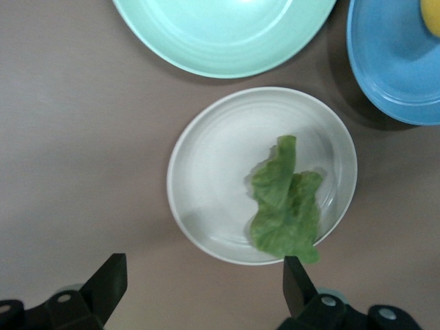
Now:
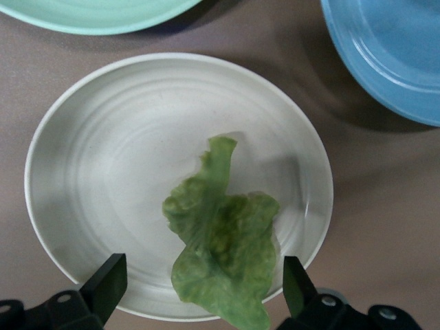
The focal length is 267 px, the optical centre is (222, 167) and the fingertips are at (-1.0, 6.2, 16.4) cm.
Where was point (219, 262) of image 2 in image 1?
[290, 214]
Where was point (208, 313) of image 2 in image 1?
[274, 258]
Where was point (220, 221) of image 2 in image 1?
[289, 188]
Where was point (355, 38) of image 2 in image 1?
[366, 76]
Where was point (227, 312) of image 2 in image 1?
[291, 251]
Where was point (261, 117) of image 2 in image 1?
[311, 123]
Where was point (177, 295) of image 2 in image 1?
[251, 248]
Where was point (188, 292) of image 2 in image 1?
[262, 242]
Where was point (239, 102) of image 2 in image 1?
[298, 114]
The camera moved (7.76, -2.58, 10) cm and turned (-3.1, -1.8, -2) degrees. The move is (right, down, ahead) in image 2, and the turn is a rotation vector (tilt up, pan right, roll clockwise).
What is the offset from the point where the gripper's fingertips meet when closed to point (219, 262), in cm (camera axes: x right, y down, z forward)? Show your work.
Same point in image 1: (290, 214)
Lens distortion: small
With the camera's turn undone = (290, 214) rotated by (3.1, 1.8, 2) degrees = (297, 202)
Parallax in x = 297 - 219 = 78 px
Pixels from centre = 297 - 222 = 75 px
Depth = (focal length * move right - pixels from centre * move ahead) / parallax = (267 * 7.76 - 75 * 10) / 78 = (2071.92 - 750) / 78 = 1321.92 / 78 = 16.9 cm
Right of the camera = (x - centre x) * depth / focal length = (219 - 222) * 16.9 / 267 = -0.2 cm
Down from the camera = (y - centre y) * depth / focal length = (262 - 167) * 16.9 / 267 = 6.0 cm
From the fingertips = (right, down, depth) - fingertips = (-0.2, 6.0, 16.9) - (-1.0, 6.2, 16.4) = (0.8, -0.2, 0.5) cm
If I closed now, would that point be between the fingertips? yes
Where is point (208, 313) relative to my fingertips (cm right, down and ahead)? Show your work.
Same point in image 1: (274, 258)
Lens distortion: small
With the camera's turn undone = (274, 258) rotated by (3.1, 1.8, 2) degrees = (279, 245)
Parallax in x = 279 - 208 = 71 px
Pixels from centre = 279 - 222 = 57 px
Depth = (focal length * move right - pixels from centre * move ahead) / parallax = (267 * 7.76 - 57 * 10) / 71 = (2071.92 - 570) / 71 = 1501.92 / 71 = 21.2 cm
Right of the camera = (x - centre x) * depth / focal length = (208 - 222) * 21.2 / 267 = -1.1 cm
Down from the camera = (y - centre y) * depth / focal length = (313 - 167) * 21.2 / 267 = 11.6 cm
From the fingertips = (right, down, depth) - fingertips = (-1.1, 11.6, 21.2) - (-1.0, 6.2, 16.4) = (-0.1, 5.4, 4.8) cm
If I closed now, would that point be between the fingertips? no
